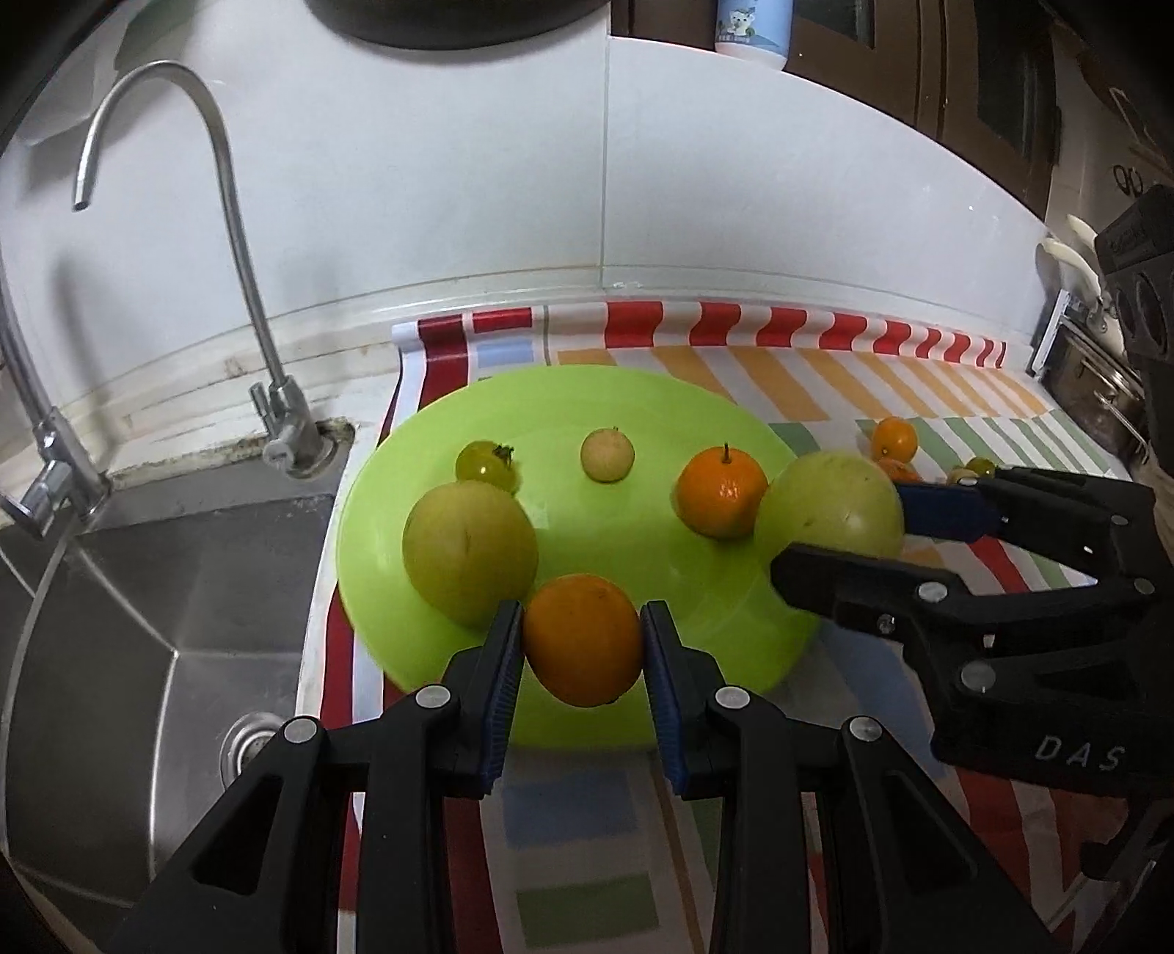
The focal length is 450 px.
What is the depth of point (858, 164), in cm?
25.2
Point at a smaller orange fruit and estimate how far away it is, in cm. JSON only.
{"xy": [894, 439], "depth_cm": 22.8}
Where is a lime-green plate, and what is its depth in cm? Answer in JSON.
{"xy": [621, 531], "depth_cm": 19.9}
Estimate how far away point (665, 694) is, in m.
0.082
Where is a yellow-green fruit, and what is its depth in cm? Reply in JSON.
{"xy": [470, 544], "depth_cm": 13.9}
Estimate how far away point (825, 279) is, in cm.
33.6
